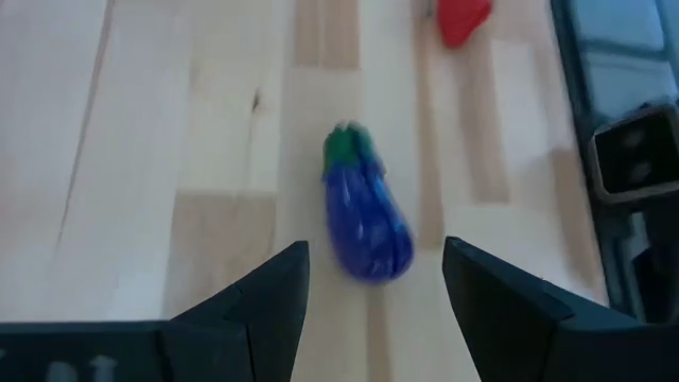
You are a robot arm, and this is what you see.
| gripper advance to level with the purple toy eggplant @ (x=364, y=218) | 3.3 cm |
